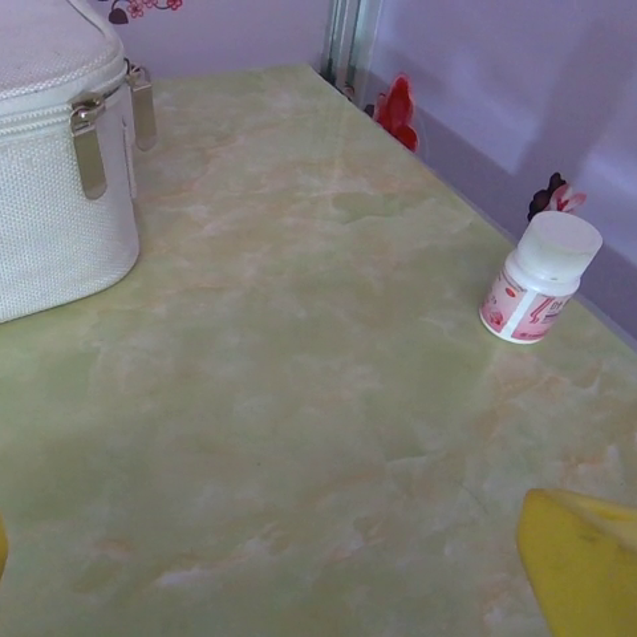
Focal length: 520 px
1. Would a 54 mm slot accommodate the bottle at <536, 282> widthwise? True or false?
True
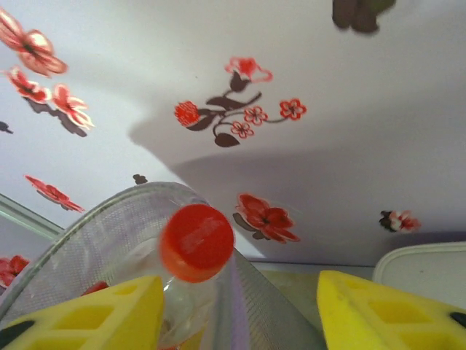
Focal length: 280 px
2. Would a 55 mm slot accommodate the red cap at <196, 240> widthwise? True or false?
True
